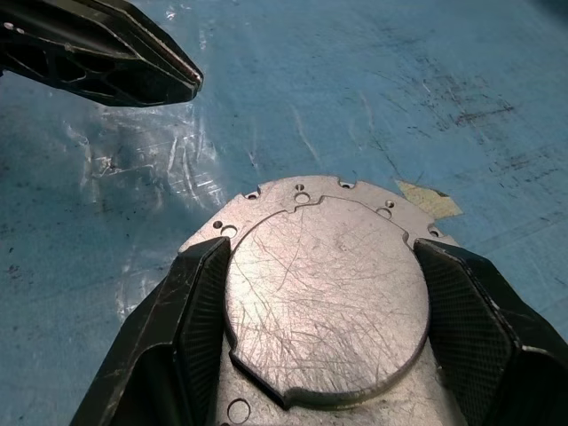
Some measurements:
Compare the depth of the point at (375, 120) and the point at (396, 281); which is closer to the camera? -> The point at (396, 281)
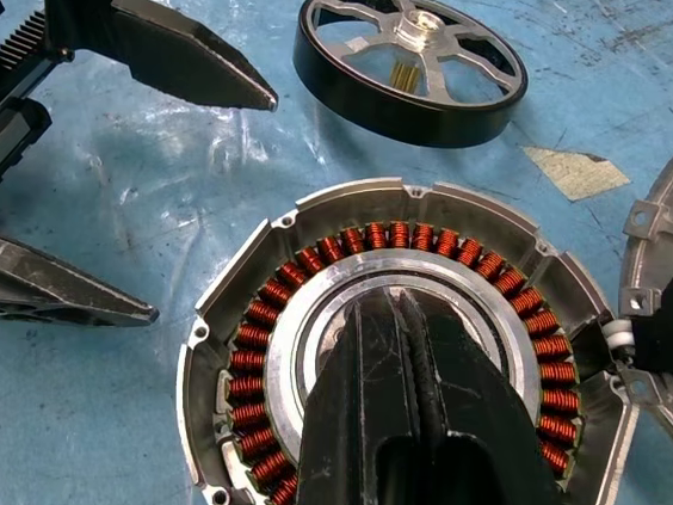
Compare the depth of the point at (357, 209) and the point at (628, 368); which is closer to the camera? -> The point at (628, 368)
